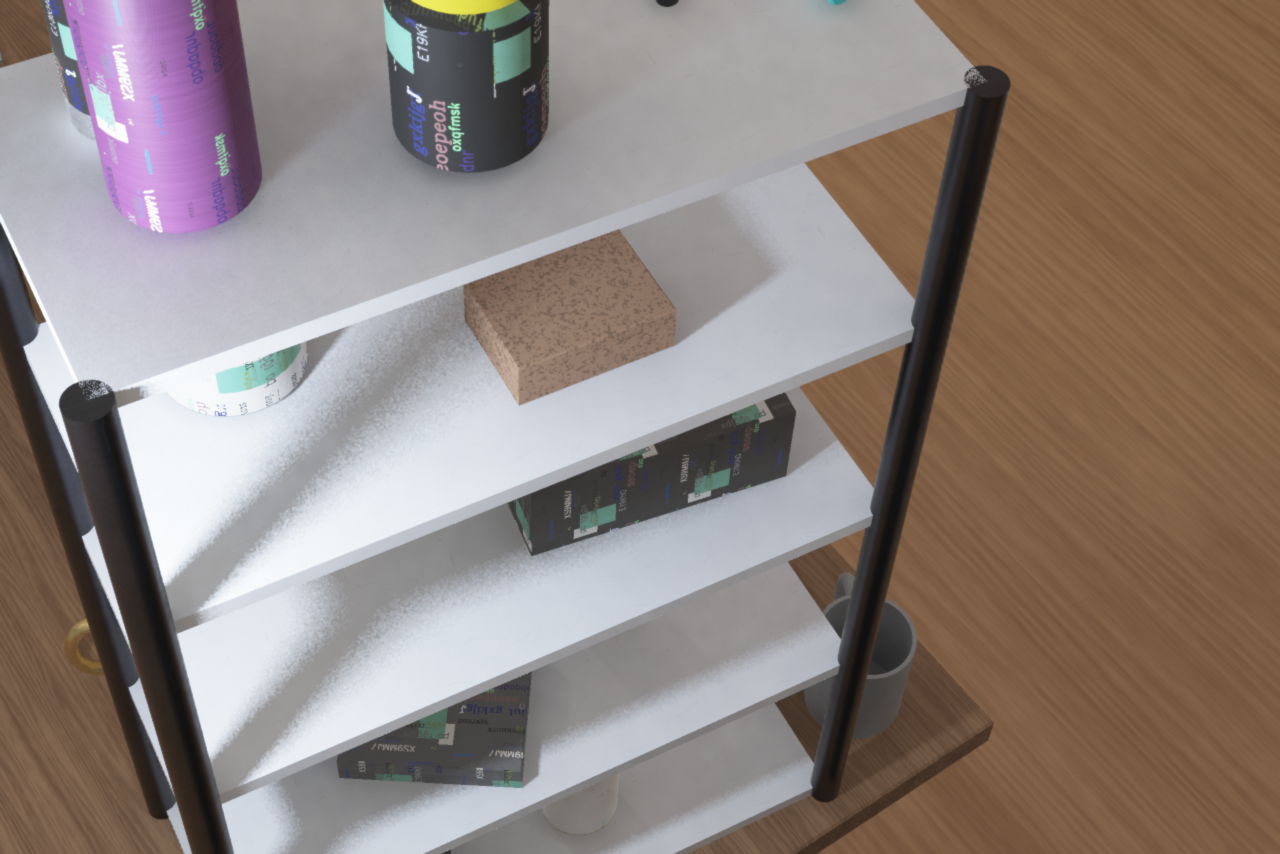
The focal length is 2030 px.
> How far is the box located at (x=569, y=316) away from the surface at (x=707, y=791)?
~1.7 ft.
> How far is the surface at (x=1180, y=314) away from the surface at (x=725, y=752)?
~5.3 ft.
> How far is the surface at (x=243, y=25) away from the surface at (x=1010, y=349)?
~6.5 ft.
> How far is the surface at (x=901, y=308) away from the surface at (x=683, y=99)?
~0.7 ft.
